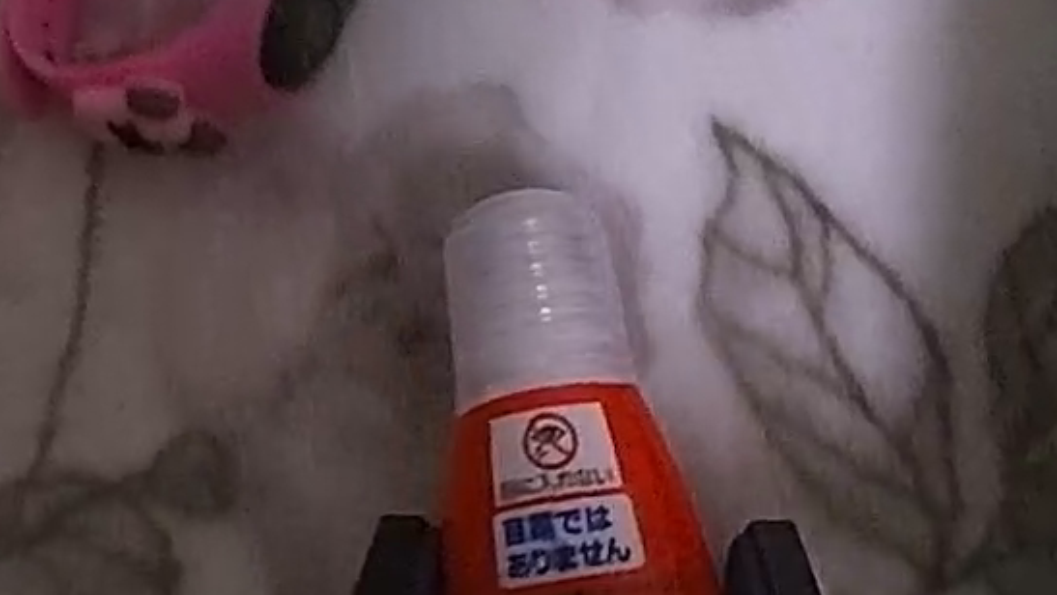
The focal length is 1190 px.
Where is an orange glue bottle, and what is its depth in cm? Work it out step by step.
Position in the image: (576, 565)
Opposite edges: (444, 568), (703, 538)
Span in pixels = √((703 - 444)² + (568 - 538)²) = 261 px
Actual span ≈ 2.5 cm
Distance = focal length × actual span / span in pixels = 1190 × 2.5 / 261 = 11.4 cm
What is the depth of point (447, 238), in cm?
13.4
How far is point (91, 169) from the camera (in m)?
0.152
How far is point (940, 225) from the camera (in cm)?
13.6
